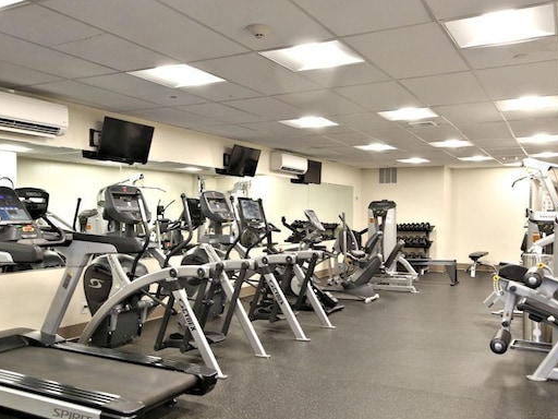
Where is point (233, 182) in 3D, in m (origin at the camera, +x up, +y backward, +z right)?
(0.43, -7.96, -0.72)

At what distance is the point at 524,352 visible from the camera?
4629 millimetres

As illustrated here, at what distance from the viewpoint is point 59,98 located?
5078mm

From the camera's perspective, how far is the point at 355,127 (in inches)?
255

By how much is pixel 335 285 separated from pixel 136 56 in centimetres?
548

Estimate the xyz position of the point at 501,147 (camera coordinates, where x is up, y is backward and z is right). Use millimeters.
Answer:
(1022, -8146, 3700)

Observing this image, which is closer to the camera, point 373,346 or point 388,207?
point 373,346

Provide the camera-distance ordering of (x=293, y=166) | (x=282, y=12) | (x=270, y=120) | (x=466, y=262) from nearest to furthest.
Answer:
(x=282, y=12) → (x=270, y=120) → (x=293, y=166) → (x=466, y=262)

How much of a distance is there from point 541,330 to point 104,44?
4.80 m

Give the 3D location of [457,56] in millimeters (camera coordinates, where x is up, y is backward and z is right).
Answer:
(1114, -3604, 1298)

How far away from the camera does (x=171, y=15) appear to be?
2.96 m

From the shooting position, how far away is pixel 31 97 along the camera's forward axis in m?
4.67

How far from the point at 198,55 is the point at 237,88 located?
0.98m

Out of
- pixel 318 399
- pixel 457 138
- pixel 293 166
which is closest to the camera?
pixel 318 399

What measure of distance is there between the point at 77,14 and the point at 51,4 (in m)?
0.16

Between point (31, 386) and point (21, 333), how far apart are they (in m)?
1.15

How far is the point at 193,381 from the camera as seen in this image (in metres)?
3.20

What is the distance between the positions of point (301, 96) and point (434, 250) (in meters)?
7.74

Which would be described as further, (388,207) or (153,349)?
(388,207)

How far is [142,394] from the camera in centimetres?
294

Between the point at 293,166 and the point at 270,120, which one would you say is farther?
the point at 293,166

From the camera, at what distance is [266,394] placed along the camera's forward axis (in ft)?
11.6

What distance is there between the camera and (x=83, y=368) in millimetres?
3438
